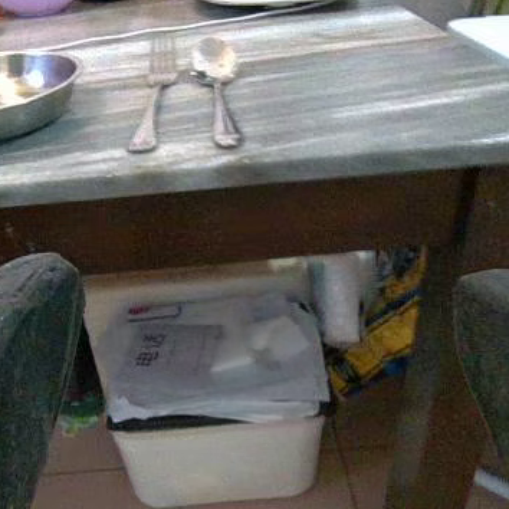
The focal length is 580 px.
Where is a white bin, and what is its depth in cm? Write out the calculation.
Position in the image: (213, 450)
Edge pixels: (125, 471), (319, 456)
Apparent size = sqrt((319 - 125)**2 + (471 - 456)**2) = 195 px
Real size ~ 30.8 cm
Distance from the camera = focal length * real size / apparent size = 580 * 30.8 / 195 = 91.6 cm
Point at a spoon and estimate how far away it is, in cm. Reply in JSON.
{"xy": [219, 85], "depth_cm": 46.5}
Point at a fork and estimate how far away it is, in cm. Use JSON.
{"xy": [145, 133], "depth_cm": 40.1}
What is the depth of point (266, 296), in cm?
95.9
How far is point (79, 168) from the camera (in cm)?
36.6
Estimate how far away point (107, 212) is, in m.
0.37
